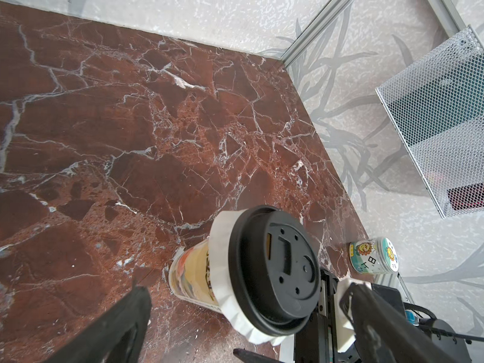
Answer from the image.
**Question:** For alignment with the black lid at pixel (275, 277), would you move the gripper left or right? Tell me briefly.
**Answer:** Pretty sure it's right.

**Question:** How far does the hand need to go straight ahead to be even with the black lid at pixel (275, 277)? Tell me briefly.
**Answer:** About 24 mm along the axis.

